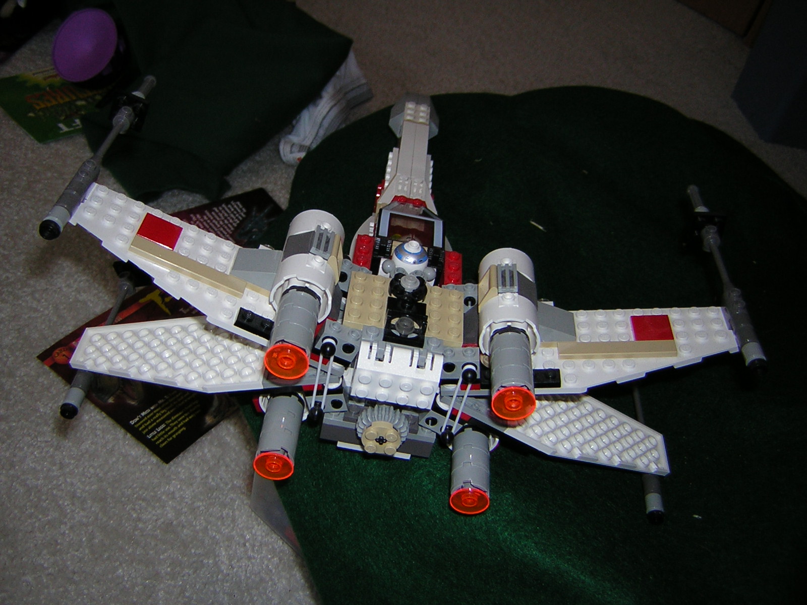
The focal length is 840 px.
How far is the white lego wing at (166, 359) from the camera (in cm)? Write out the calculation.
Edges: (82, 334), (263, 366)
Physical size ≈ 8.2 cm
Size in pixels = √((263 - 82)² + (366 - 334)²) = 184 px
Distance = focal length × physical size / size in pixels = 840 × 8.2 / 184 = 37.4 cm
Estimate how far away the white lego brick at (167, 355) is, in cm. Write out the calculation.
Edges: (82, 334), (262, 367)
Physical size ≈ 8.2 cm
Size in pixels = √((262 - 82)² + (367 - 334)²) = 183 px
Distance = focal length × physical size / size in pixels = 840 × 8.2 / 183 = 37.6 cm
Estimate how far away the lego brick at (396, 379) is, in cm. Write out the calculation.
Edges: (355, 367), (439, 382)
Physical size ≈ 3.3 cm
Size in pixels = √((439 - 355)² + (382 - 367)²) = 85 px
Distance = focal length × physical size / size in pixels = 840 × 3.3 / 85 = 32.6 cm
